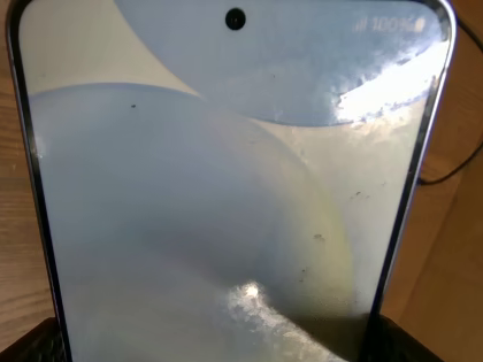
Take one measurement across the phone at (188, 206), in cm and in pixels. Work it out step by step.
Physical size ≈ 7.9 cm
Opposite edges: (37, 206), (407, 206)
Apparent size = 407 - 37 = 370 px
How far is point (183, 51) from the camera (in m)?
0.067
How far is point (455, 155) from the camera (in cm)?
72.1
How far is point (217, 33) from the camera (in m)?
0.066
